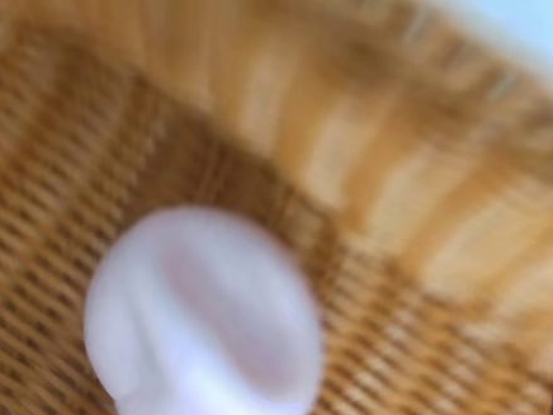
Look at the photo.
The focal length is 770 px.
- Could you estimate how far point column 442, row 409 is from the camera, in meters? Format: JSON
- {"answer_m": 0.244}
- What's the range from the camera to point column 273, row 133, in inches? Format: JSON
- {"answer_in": 8.9}
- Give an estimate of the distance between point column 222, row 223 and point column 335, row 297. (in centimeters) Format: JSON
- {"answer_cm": 4.8}
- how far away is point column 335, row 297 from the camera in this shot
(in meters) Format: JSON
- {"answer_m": 0.242}
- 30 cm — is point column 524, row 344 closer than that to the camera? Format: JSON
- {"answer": true}
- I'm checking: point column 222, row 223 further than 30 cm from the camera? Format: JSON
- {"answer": false}
